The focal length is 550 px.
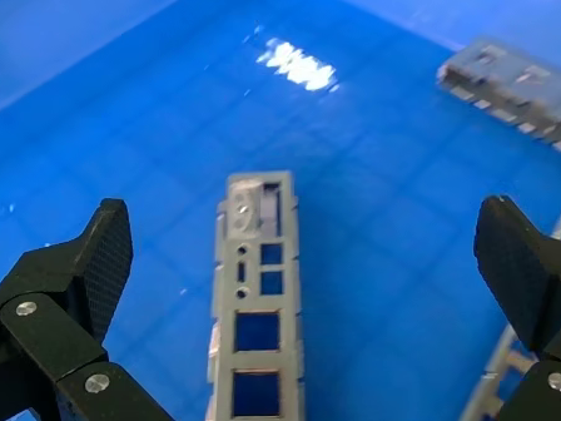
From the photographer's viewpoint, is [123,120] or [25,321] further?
[123,120]

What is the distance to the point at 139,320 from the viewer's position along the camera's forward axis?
0.709ft

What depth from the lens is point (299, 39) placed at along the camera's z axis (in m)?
0.311

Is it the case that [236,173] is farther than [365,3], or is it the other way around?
[365,3]

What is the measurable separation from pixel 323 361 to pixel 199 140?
0.408 feet

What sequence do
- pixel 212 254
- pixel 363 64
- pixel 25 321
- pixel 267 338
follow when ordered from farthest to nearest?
pixel 363 64 > pixel 212 254 > pixel 267 338 > pixel 25 321

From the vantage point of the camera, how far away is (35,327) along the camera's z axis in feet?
0.328

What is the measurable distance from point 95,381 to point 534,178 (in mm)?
220

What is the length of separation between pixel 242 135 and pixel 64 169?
0.288 ft

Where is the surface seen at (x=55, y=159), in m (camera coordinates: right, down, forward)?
(-0.111, -0.025, 0.265)

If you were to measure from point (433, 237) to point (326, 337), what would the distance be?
0.064 m

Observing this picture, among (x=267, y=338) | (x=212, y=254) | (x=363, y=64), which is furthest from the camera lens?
(x=363, y=64)

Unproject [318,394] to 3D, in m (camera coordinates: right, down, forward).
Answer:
(0.014, 0.065, 0.198)

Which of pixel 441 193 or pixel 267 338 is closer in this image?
pixel 267 338

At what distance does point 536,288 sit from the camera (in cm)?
12.7

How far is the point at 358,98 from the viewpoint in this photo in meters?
0.282

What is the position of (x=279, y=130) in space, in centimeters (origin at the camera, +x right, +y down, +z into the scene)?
(0.0, -4.0, 27.1)

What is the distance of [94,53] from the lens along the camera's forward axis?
310 mm

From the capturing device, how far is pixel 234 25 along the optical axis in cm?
32.0

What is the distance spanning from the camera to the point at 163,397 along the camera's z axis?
7.84 inches

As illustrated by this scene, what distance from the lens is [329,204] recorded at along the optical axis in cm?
24.4

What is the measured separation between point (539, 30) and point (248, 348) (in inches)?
8.13

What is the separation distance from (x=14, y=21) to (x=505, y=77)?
0.247 m
